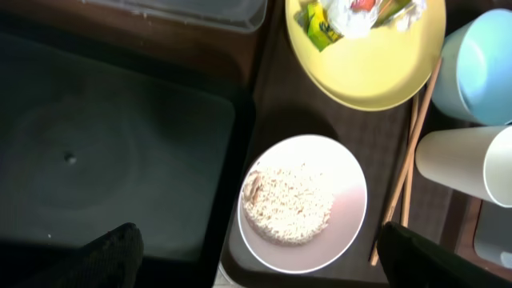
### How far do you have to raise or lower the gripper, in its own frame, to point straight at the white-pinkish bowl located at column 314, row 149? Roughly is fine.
Down by 43 millimeters.

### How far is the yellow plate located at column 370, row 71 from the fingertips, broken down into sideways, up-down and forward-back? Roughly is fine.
Right by 121 millimeters, up by 20 millimeters and forward by 213 millimeters.

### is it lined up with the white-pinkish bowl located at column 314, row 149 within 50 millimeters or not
Nope.

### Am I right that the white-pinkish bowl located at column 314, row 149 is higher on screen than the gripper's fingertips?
Yep.

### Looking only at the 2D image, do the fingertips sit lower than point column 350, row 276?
Nope.

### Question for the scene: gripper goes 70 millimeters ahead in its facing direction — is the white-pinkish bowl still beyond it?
Yep.

